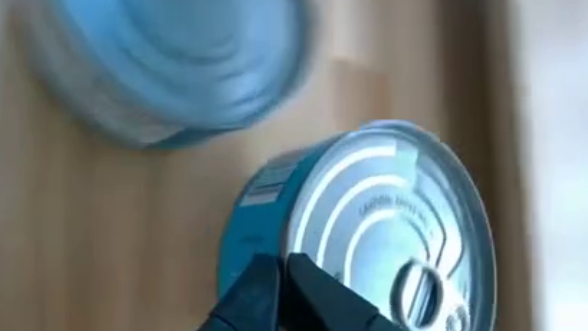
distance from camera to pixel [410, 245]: 13.6 centimeters
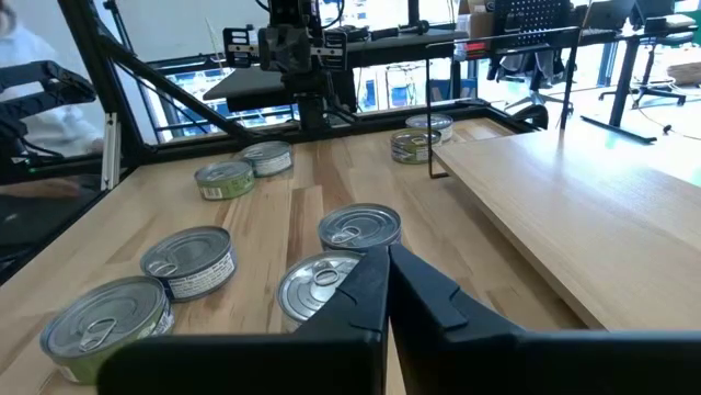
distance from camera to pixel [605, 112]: 325.1 centimeters
